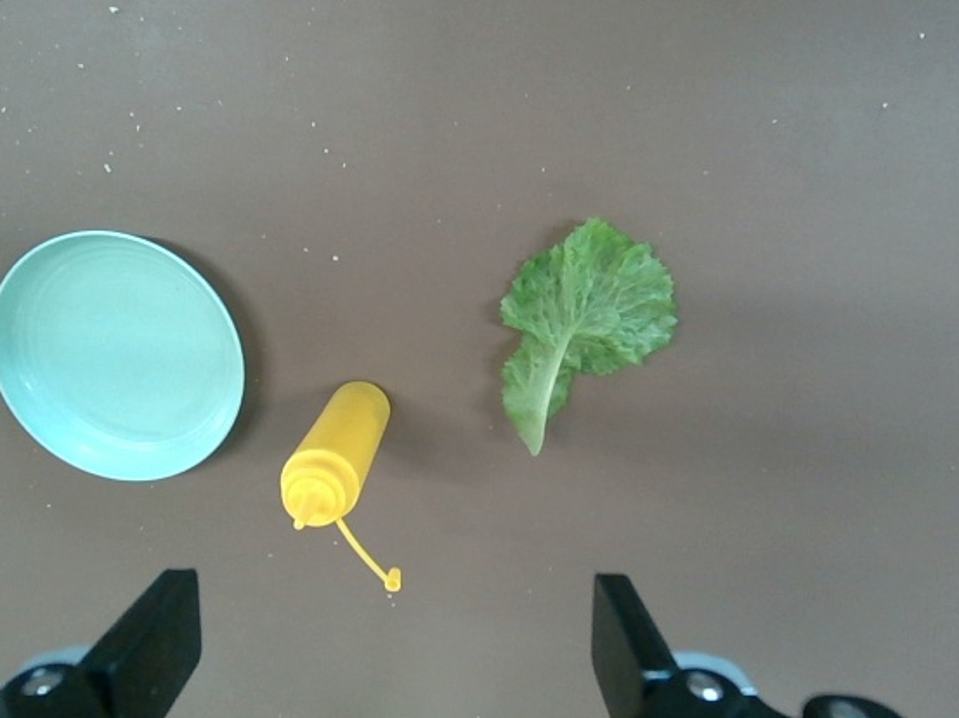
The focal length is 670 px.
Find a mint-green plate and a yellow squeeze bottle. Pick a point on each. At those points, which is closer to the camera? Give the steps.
Mint-green plate: pixel (113, 345), depth ≈ 52.2 cm
Yellow squeeze bottle: pixel (325, 472), depth ≈ 38.4 cm
Comparison: 38.4 < 52.2
Closer to the camera: yellow squeeze bottle
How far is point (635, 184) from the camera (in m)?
0.471
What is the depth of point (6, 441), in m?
0.558
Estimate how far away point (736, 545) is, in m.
0.543
